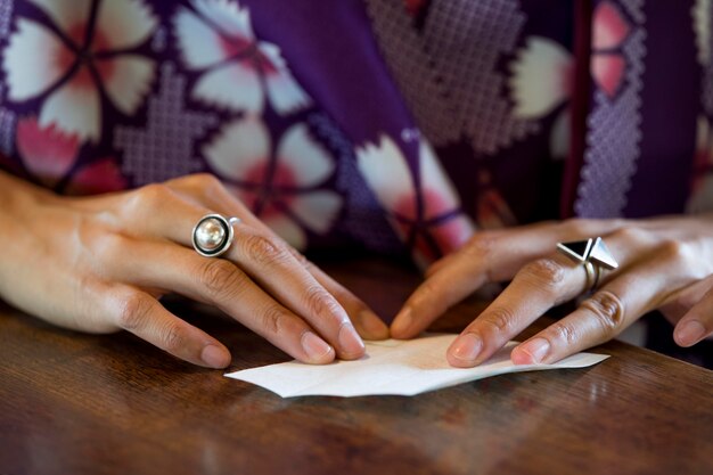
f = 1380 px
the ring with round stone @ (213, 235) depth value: 51 centimeters.
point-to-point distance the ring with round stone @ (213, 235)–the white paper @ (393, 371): 9 centimeters.
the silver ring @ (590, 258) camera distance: 53 centimeters.
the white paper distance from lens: 47 centimeters.
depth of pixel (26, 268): 54 centimeters.
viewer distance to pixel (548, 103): 63 centimeters.
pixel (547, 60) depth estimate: 63 centimeters.
